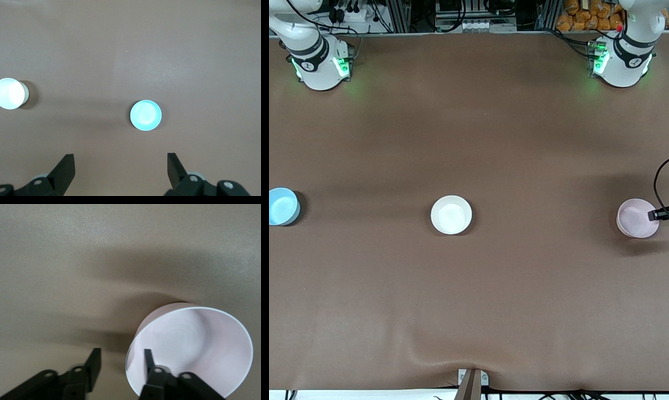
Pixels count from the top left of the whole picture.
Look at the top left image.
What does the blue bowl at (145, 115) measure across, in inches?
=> about 5in
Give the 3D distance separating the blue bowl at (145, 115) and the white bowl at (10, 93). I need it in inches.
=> about 21in
